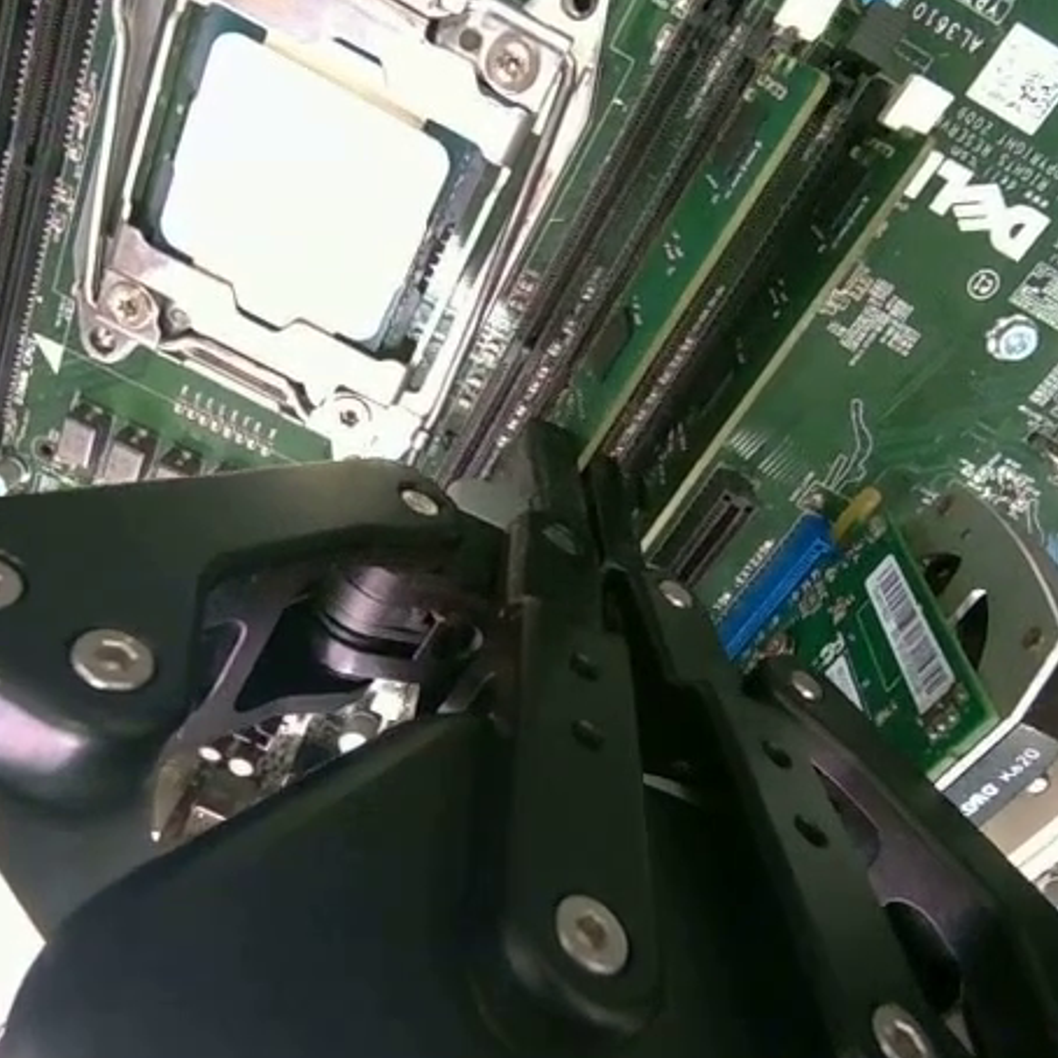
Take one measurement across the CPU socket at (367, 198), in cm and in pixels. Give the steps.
Physical span ≈ 7.8 cm
Edges: (100, 155), (532, 225)
Span in the image = √((532 − 100)² + (225 − 155)²) = 438 px
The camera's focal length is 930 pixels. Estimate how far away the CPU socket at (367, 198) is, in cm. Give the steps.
Depth = focal length × physical span / span in the image = 930 × 7.8 / 438 = 16.6 cm
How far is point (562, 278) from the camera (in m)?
0.164
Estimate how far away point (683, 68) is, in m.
0.145
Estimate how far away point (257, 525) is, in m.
0.096
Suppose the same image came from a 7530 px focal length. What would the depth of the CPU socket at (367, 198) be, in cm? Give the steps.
Depth = focal length × physical span / span in the image = 7530 × 7.8 / 438 = 134.1 cm
